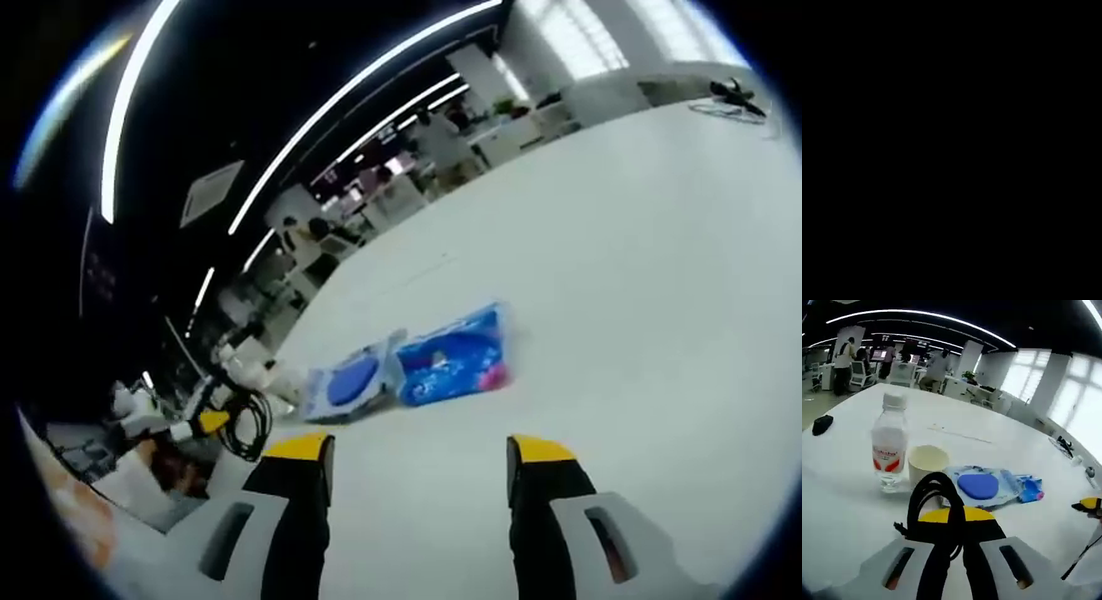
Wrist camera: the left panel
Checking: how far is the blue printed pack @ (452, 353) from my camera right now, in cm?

~28.4 centimeters

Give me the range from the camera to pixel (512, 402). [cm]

~20.8 centimeters

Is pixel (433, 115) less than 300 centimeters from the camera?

Yes

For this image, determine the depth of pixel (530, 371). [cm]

~21.8 centimeters

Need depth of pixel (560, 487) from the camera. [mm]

~60 millimeters

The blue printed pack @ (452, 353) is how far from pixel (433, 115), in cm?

~271.0 centimeters

